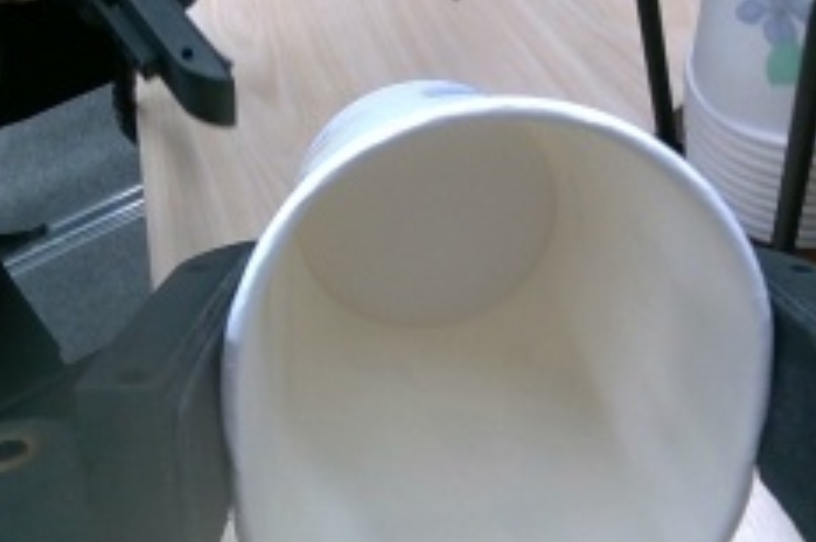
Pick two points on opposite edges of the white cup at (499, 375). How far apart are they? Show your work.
Actual size: about 5.8 cm
Edges: (225, 375), (768, 375)
Size in the image = 768 - 225 = 543 px
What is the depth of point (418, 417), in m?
0.128
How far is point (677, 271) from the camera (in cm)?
9.4
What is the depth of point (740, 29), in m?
0.191
